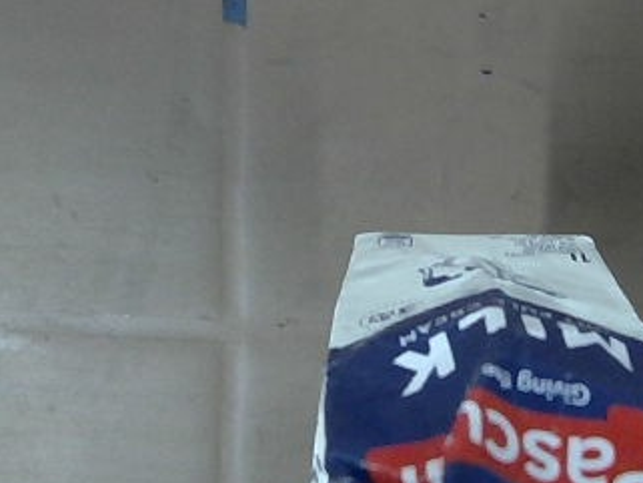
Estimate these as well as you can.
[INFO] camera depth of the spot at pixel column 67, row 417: 17.2 in
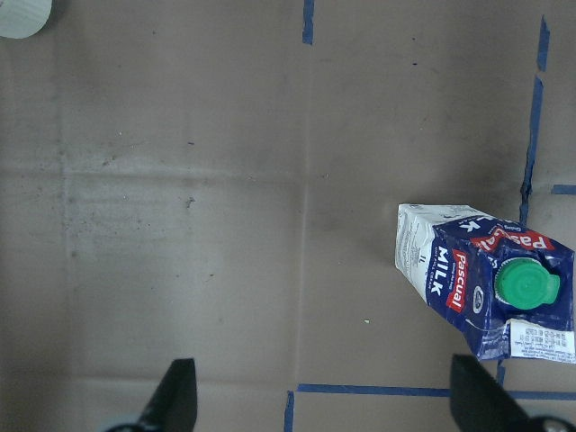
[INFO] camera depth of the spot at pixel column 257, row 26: 16.0 in
